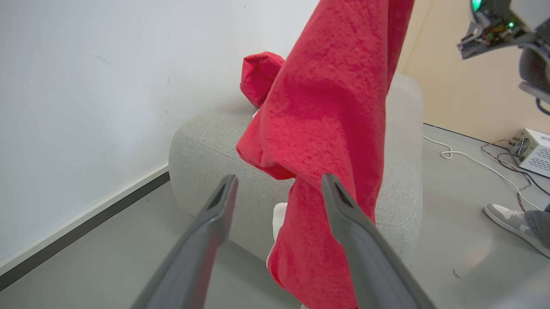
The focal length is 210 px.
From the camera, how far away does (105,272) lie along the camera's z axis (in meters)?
0.518

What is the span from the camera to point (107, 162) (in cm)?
58.0

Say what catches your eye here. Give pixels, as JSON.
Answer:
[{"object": "shoe", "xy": [511, 221]}, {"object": "white box", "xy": [533, 150]}]

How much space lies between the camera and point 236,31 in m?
0.803

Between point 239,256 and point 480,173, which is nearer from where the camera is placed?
point 239,256

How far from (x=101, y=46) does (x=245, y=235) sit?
549 mm

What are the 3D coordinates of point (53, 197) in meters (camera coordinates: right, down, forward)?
(-0.550, 0.082, 0.492)

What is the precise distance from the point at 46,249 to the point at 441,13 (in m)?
2.002

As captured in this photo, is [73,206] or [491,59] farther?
[491,59]

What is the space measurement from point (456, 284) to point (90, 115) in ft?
3.627

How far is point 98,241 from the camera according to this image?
57.9 centimetres

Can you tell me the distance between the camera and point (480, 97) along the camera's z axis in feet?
4.084

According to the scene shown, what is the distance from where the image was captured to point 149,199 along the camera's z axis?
28.33 inches

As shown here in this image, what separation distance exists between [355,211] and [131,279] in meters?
0.645

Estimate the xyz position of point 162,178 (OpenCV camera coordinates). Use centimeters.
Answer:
(-41.6, 5.2, 76.9)

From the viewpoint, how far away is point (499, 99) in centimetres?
120.1

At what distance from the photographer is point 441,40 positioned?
3.961 ft

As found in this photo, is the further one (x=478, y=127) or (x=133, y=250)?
(x=478, y=127)
